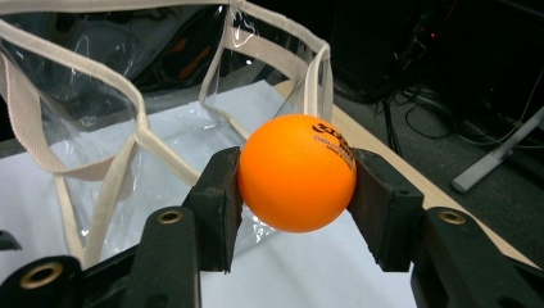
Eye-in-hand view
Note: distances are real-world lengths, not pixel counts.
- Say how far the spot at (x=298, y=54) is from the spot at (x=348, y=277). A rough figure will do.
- 249 millimeters
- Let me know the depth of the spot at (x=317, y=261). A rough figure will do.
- 309 millimeters
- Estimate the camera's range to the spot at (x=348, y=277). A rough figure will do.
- 301 millimeters
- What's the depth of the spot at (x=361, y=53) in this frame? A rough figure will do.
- 1516 millimeters
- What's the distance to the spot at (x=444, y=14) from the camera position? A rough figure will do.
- 1537 millimeters
